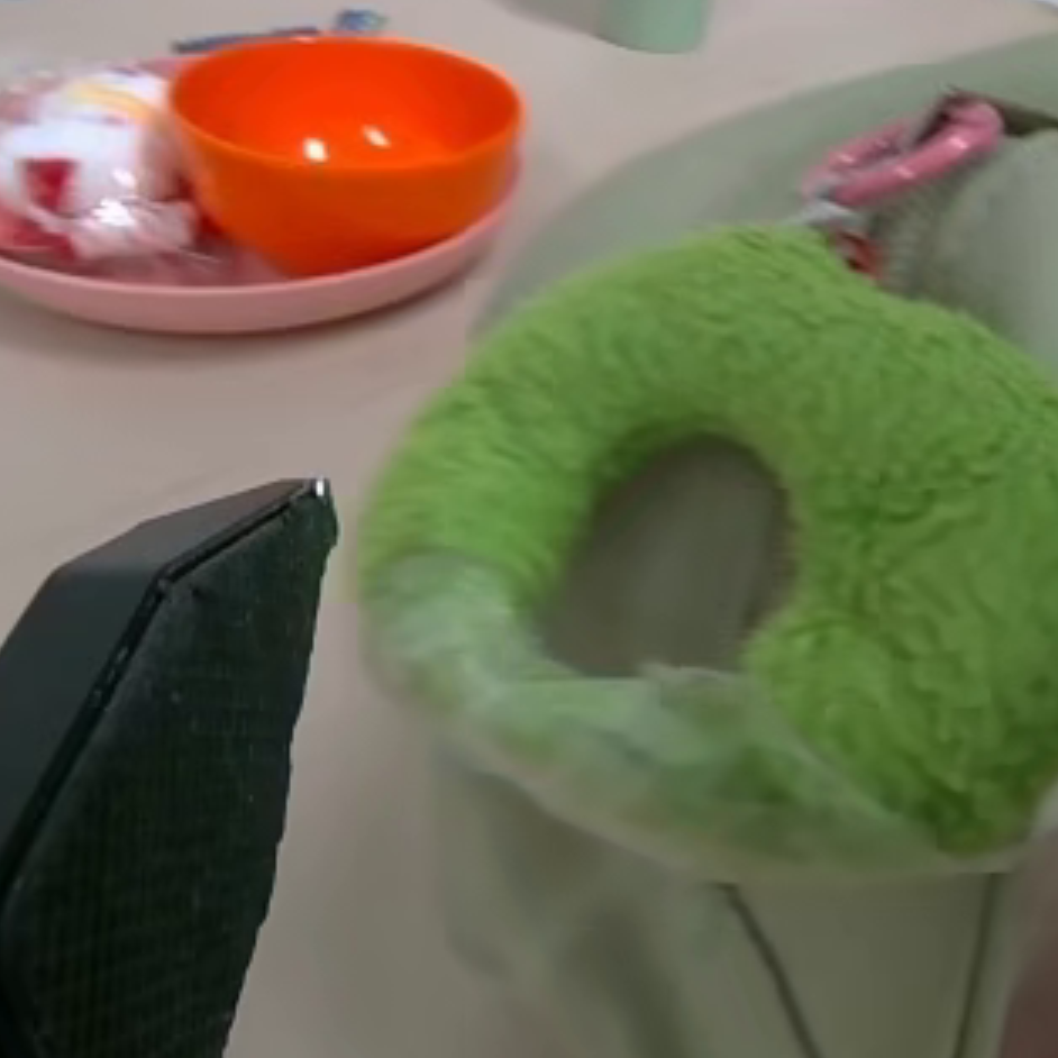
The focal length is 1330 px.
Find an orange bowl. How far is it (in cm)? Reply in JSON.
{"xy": [362, 112], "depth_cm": 48.0}
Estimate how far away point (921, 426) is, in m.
0.109
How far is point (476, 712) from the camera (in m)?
0.106
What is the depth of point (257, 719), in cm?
8.6
